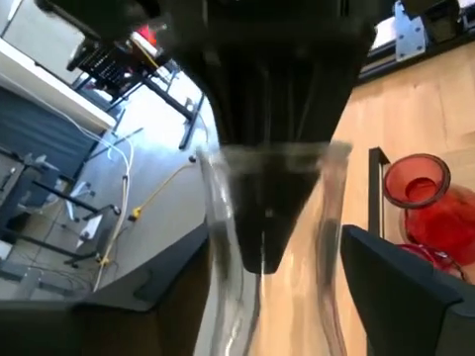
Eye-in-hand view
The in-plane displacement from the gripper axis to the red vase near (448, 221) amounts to 13.4 cm right and 4.8 cm down.
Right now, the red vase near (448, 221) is 17.8 cm from the gripper tips.
